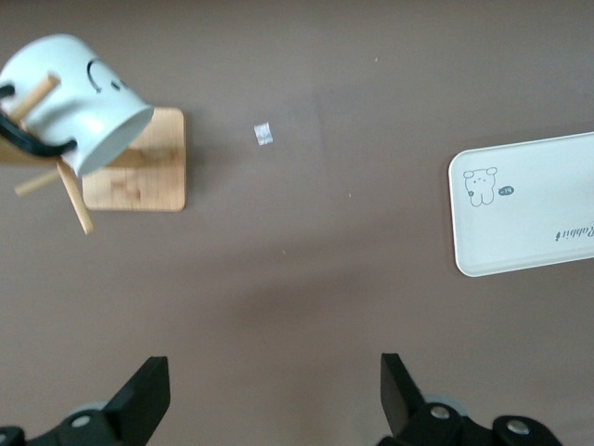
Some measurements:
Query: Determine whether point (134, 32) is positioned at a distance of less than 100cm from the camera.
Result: Yes
